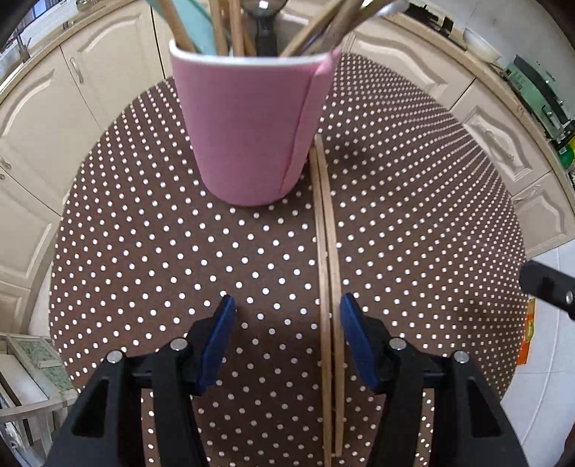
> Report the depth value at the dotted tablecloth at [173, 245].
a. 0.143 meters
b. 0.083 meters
a. 0.143 meters
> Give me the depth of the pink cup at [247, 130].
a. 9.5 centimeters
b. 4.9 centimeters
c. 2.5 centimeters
a. 9.5 centimeters
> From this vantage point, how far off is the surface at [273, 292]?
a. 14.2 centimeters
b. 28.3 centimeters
a. 14.2 centimeters
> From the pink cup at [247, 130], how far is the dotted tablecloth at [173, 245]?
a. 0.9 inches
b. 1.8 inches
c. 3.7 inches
c. 3.7 inches
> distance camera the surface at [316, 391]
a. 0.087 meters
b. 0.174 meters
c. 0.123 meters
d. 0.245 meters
c. 0.123 meters
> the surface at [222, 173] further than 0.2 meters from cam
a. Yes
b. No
b. No
